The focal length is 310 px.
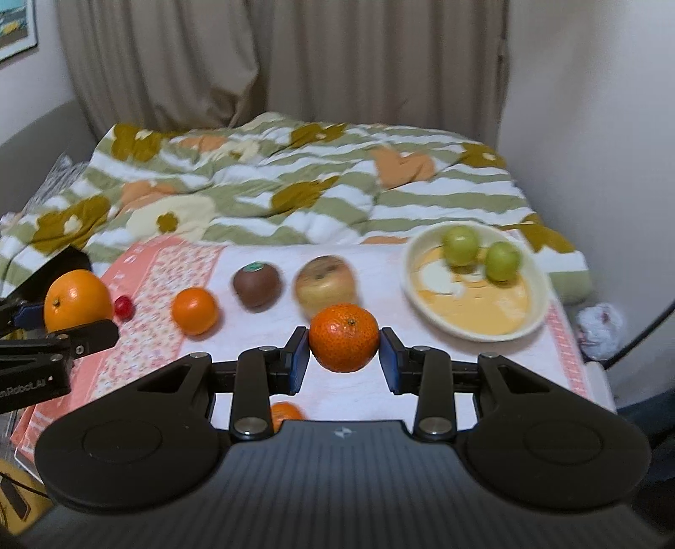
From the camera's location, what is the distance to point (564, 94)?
72.9 centimetres

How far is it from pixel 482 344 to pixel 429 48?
134.0cm

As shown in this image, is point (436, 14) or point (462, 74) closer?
point (436, 14)

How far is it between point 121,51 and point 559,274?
1879 mm

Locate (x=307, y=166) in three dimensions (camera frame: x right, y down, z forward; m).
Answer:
(-0.112, -0.305, 0.993)

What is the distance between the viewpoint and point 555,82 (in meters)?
0.760

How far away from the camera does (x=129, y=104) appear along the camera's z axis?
1.192 metres

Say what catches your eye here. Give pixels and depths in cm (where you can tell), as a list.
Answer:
- cloth [520, 359]
- plate [476, 327]
- apple [325, 284]: 32.5 cm
- mandarin [344, 337]: 12.8 cm
- kiwi [257, 285]: 35.7 cm
- curtain [274, 59]: 116.8 cm

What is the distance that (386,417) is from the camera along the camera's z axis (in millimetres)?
273

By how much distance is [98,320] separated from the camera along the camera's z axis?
0.148 m

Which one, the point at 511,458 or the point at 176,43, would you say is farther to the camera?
the point at 176,43

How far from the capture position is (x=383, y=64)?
1.204 metres

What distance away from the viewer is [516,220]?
2.504 ft

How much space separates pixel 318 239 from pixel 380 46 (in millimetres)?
1005

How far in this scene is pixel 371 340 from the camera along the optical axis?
0.131 meters

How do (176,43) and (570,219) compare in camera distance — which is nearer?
(570,219)

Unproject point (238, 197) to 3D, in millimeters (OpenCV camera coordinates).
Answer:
(-294, -178, 861)

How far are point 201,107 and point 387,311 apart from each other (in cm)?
135.9
